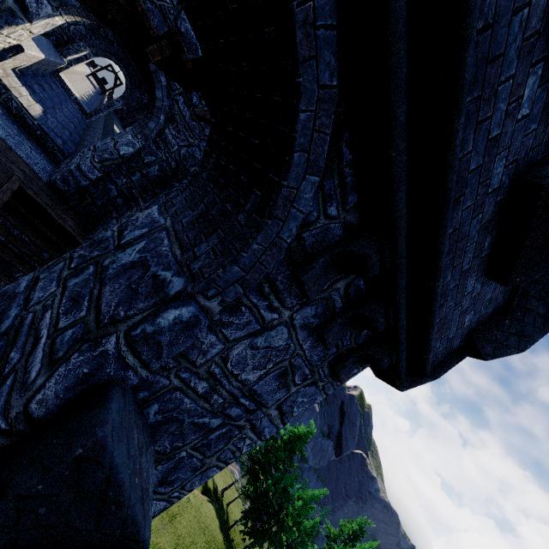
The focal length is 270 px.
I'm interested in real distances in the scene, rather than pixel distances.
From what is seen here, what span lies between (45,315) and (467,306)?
497 cm

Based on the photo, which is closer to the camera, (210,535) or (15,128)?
(15,128)

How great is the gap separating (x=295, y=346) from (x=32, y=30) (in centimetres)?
1012

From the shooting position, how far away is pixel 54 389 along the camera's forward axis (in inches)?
78.6

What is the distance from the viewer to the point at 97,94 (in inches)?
1650

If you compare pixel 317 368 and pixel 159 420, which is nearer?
pixel 159 420

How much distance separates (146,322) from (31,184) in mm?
7469

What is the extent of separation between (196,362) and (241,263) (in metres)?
1.18

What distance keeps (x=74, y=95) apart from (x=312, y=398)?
1120 inches

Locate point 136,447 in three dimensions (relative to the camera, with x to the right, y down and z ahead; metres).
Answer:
(-1.15, 1.45, 2.30)

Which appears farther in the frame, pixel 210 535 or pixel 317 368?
pixel 210 535

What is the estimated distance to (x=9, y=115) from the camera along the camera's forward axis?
8023 mm

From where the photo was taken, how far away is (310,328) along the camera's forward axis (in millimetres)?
3240

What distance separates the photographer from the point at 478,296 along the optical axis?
3.71 metres

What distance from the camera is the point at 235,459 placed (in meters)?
4.20

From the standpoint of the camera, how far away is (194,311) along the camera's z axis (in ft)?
7.11

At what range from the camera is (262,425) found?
4016 mm

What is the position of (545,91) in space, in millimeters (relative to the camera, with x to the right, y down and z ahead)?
(2067, -1394, 2090)

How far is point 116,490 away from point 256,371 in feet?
5.39

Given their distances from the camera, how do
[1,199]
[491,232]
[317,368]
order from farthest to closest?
1. [1,199]
2. [317,368]
3. [491,232]

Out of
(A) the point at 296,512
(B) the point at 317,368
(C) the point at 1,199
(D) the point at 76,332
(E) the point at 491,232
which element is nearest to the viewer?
(D) the point at 76,332

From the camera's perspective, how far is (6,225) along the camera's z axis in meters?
7.88

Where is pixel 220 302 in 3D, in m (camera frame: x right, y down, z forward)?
(-0.45, 0.24, 2.32)
